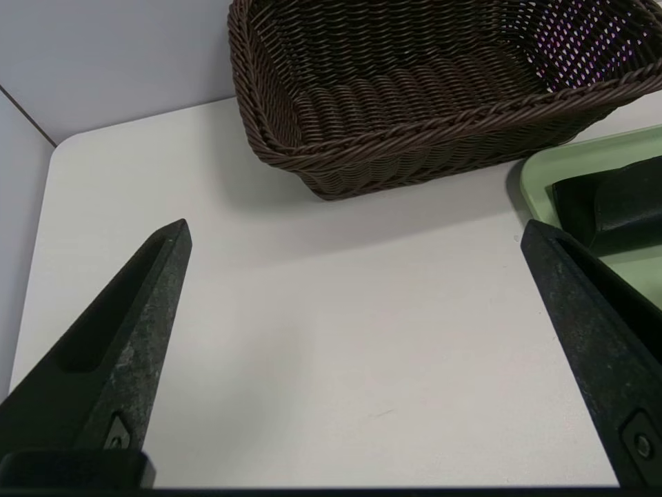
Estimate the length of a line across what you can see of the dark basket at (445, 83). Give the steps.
Physical span ≈ 26.9 cm
Edges: (237, 100), (634, 100)
Apparent span = 634 − 237 = 397 px
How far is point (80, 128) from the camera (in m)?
0.471
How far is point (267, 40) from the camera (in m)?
0.392
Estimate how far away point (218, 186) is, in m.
0.414
